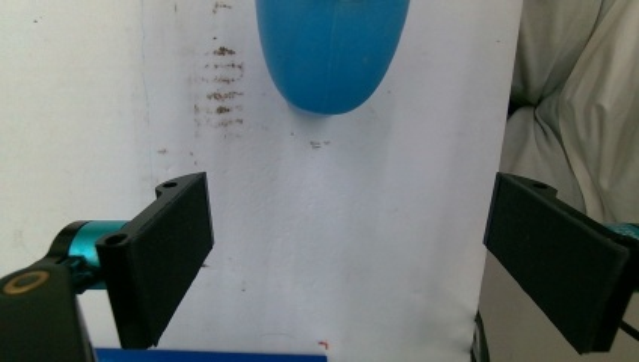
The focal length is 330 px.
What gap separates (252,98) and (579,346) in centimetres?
24.5

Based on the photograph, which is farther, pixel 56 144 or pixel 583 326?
pixel 56 144

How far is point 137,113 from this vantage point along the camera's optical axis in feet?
0.858

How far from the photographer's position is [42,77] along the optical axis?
0.830ft

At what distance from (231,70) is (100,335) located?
0.868 ft

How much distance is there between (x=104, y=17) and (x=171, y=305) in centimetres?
26.3

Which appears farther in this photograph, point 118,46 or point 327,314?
point 327,314

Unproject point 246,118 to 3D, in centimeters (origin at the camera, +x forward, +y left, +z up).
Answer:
(26.7, 6.0, 5.1)

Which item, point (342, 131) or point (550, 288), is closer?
point (550, 288)

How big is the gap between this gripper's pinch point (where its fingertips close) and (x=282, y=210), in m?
0.175

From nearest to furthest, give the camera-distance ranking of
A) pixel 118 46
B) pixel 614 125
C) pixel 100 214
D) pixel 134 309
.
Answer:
pixel 134 309 < pixel 118 46 < pixel 100 214 < pixel 614 125

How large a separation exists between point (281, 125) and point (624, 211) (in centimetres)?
40.3

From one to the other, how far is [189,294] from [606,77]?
49.2cm

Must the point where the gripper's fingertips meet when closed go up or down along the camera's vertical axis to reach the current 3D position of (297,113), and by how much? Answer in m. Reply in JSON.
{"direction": "up", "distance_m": 0.062}

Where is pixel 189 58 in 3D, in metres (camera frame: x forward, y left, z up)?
(0.256, 0.103, 0.097)

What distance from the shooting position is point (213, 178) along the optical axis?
27.4cm

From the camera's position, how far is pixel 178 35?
0.830 ft

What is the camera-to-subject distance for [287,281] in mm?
294

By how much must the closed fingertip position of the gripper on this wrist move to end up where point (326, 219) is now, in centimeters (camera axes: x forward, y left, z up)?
(17.2, 0.4, -2.6)

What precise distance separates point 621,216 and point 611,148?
0.262ft

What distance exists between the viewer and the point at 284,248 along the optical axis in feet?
0.946

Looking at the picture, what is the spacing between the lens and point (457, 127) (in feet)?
0.909

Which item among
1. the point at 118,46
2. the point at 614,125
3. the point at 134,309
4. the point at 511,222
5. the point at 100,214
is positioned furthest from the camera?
the point at 614,125

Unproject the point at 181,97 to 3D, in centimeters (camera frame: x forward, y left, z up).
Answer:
(26.1, 11.1, 6.7)

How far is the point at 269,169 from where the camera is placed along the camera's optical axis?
275 millimetres

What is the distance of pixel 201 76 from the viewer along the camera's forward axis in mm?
259

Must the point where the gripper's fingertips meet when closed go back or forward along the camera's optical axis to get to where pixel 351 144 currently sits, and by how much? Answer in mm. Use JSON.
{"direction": "forward", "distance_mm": 161}
